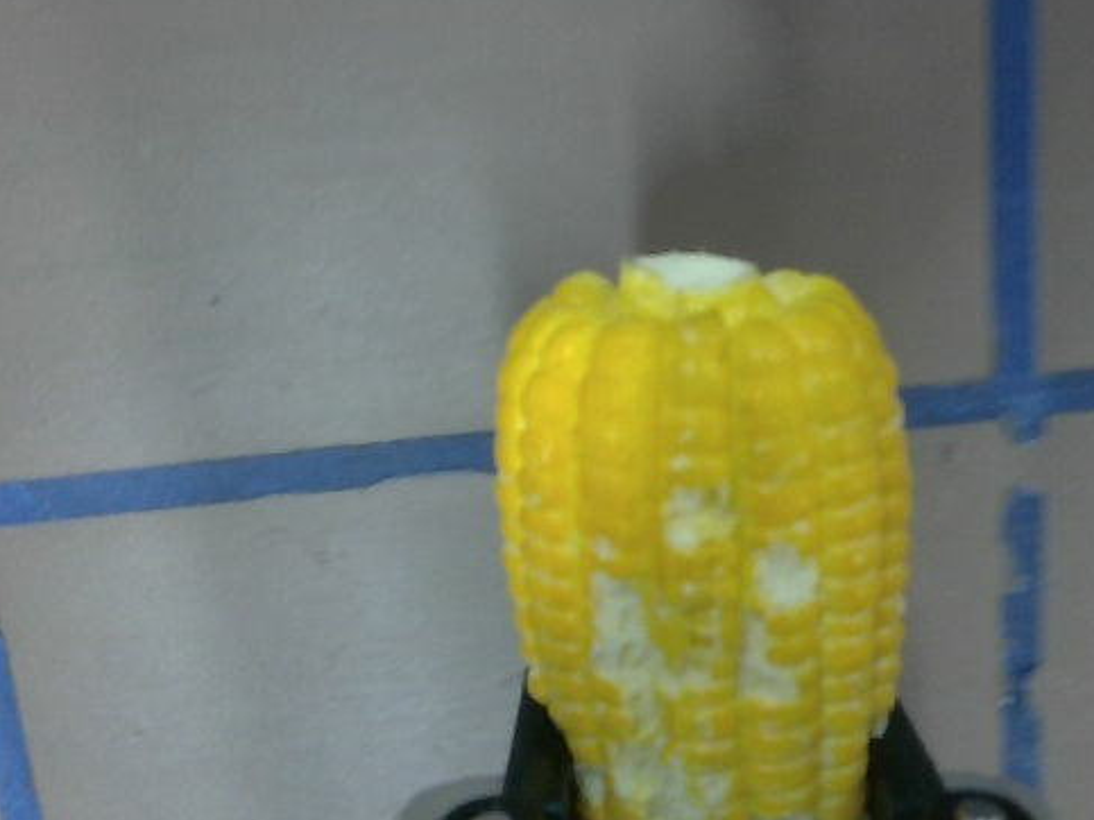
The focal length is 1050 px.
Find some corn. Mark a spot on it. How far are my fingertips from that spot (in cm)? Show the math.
Where the fingertips would meet: at (701, 728), depth ≈ 16.0 cm
Corn: at (707, 472), depth ≈ 11.5 cm
Forward = object depth - fingertip depth = 11.5 - 16.0 = -4.5 cm
Right of the fingertips ≈ -0.3 cm
Down from the fingertips ≈ -4.5 cm
Straight-line distance = sqrt(forward^2 + right^2 + down^2) = sqrt((-4.5)^2 + (-0.3)^2 + (-4.5)^2) = 6.4 cm
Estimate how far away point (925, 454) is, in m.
0.251
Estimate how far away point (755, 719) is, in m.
0.119
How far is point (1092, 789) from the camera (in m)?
0.272
